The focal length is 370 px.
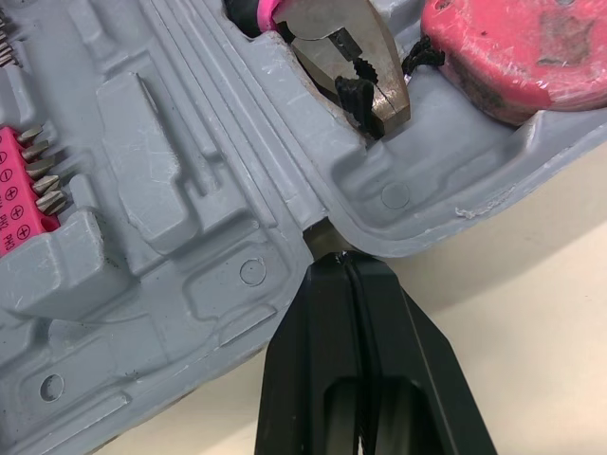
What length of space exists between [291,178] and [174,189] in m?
0.037

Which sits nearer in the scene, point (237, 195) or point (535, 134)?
point (535, 134)

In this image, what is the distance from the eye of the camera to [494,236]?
0.113 m

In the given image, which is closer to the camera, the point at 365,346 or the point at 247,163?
the point at 365,346

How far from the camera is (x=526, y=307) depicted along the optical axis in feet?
0.352

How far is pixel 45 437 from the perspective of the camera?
107 mm

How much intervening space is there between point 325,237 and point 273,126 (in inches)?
1.44

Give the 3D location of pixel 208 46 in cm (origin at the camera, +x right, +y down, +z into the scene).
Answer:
(-3.4, -6.3, 12.7)

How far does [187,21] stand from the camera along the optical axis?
133mm

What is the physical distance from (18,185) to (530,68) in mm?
161

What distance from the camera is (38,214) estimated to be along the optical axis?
0.393 feet

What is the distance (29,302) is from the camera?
0.357ft

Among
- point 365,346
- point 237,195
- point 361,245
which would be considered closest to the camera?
point 365,346

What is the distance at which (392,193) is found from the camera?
0.372ft

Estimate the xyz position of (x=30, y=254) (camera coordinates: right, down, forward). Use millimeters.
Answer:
(-85, 8, 113)

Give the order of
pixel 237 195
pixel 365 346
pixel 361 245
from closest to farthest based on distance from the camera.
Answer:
1. pixel 365 346
2. pixel 361 245
3. pixel 237 195

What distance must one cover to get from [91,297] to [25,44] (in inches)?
4.70

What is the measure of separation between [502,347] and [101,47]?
176 mm

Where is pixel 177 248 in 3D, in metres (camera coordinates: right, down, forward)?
(-0.040, 0.006, 0.116)

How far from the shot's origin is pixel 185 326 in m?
0.114

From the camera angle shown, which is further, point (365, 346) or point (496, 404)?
point (496, 404)

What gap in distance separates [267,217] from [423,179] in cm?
4.9

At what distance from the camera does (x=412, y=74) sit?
12.1 centimetres
